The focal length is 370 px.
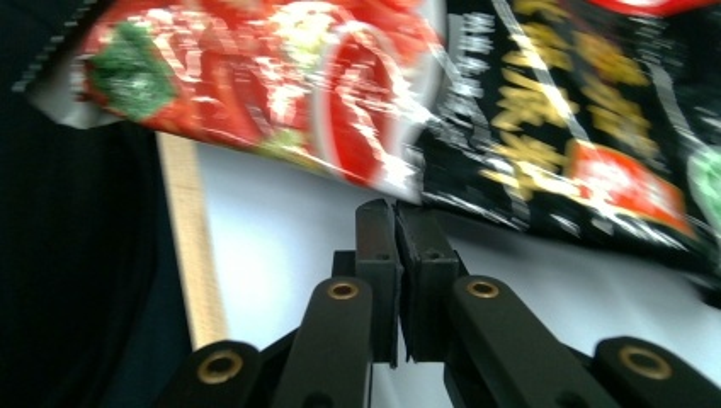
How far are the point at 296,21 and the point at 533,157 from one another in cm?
9.5

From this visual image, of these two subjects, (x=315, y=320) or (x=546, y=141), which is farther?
(x=546, y=141)

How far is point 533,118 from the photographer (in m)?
0.125

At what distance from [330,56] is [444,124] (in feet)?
0.151

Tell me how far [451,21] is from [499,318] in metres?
0.109

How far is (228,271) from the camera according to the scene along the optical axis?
0.500 feet

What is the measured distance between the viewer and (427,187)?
98mm

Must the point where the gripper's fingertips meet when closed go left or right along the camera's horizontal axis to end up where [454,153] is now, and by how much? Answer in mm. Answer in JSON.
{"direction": "right", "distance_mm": 20}

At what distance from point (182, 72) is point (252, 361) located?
11.6 cm

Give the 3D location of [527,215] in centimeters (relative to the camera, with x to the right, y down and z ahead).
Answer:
(5.4, 0.4, 11.8)

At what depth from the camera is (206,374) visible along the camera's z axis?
0.055m

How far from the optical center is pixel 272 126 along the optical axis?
0.129 m

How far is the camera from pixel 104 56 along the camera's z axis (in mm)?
134

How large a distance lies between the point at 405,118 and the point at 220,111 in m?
0.066

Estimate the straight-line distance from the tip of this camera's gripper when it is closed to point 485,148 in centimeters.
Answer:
4.3

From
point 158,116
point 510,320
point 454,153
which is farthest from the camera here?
point 158,116

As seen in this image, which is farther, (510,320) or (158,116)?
(158,116)

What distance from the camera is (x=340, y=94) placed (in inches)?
5.01

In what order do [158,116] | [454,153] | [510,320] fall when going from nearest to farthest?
1. [510,320]
2. [454,153]
3. [158,116]

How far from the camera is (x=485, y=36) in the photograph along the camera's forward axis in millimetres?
131

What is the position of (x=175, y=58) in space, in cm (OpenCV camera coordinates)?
(-6.7, -5.3, 13.4)

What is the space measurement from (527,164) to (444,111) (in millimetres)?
33

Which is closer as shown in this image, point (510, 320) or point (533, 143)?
point (510, 320)

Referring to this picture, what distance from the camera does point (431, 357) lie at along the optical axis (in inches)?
3.19

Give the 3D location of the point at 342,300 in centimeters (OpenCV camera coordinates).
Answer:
(-0.3, 1.8, 6.8)

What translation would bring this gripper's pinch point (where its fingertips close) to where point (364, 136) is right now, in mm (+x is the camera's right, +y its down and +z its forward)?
(-7, -29, 10)

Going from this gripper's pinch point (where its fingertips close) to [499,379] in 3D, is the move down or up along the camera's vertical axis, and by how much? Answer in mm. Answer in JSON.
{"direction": "down", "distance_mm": 19}
